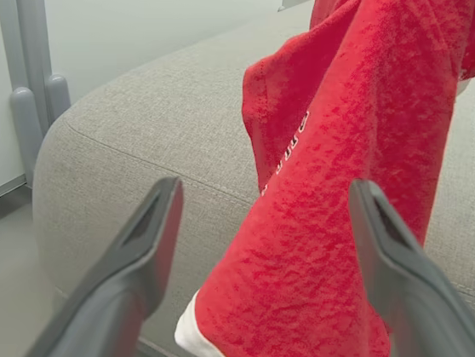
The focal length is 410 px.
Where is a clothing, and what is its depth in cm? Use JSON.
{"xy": [349, 95], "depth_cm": 17.1}
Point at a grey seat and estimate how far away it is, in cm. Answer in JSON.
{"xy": [152, 129], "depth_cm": 41.1}
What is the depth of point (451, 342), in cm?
6.5
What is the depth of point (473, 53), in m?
0.193
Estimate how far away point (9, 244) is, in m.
0.690
